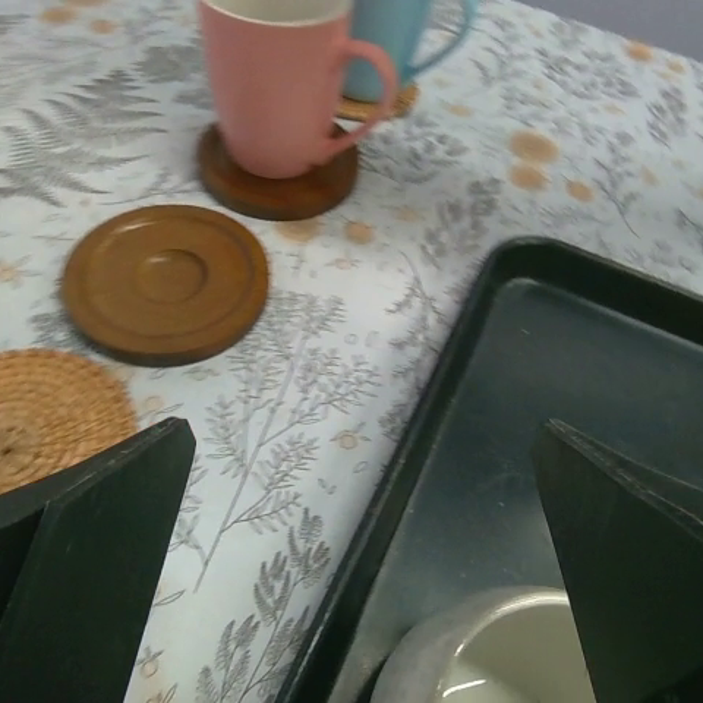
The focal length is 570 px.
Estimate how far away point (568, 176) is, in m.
0.42
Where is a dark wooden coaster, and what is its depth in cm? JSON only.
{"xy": [305, 196], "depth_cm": 35.8}
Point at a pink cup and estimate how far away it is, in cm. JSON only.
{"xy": [279, 54], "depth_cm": 29.0}
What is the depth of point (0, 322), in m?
0.29
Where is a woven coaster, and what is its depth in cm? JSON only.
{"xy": [12, 418], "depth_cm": 25.6}
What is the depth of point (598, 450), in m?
0.12
